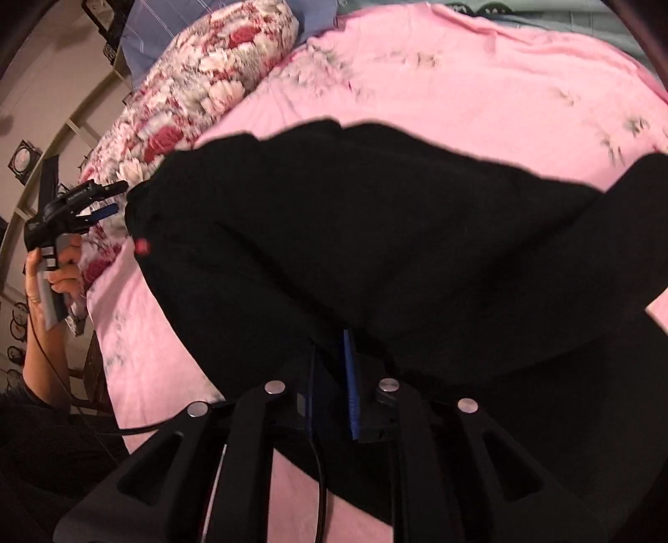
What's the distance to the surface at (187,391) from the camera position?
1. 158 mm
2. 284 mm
1
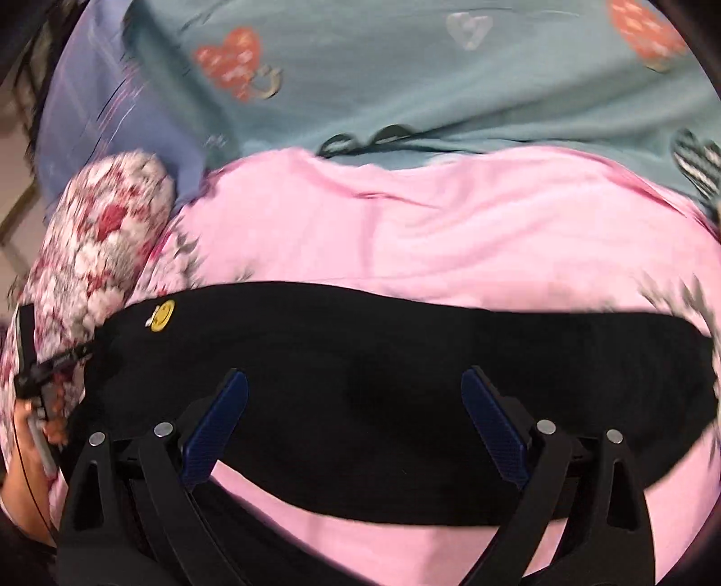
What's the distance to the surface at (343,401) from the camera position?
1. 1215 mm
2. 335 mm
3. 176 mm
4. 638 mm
3
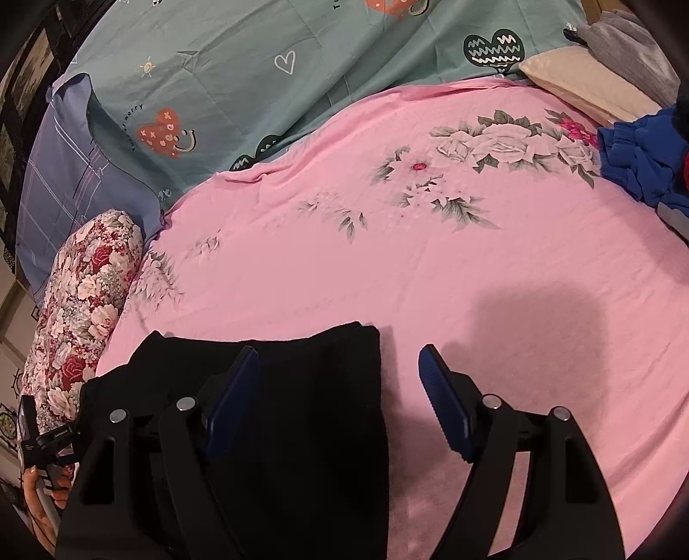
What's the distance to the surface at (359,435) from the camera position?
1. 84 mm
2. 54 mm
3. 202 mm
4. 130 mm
4
